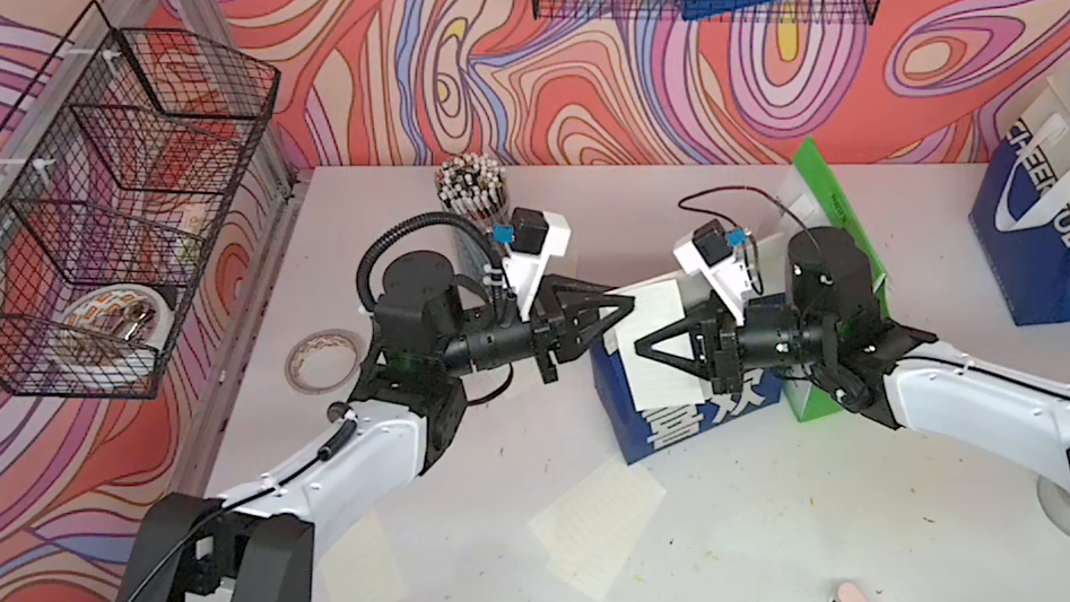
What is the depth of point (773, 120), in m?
1.208
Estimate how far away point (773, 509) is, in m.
0.906
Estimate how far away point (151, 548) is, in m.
0.449
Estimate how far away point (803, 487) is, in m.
0.920
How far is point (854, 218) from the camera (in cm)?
82.2
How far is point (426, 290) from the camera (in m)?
0.656
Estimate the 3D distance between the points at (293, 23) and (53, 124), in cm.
38.4
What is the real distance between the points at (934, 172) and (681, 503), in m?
0.652
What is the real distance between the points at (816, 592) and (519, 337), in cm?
41.6
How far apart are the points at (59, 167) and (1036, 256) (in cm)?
101.1
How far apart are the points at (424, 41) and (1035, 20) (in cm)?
80.0
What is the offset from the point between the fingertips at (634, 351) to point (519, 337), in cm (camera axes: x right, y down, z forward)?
-10.0, -2.2, -7.2
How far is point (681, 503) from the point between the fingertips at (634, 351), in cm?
22.0
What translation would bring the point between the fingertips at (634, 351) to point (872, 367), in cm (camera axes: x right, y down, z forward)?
19.3, -0.3, -12.9
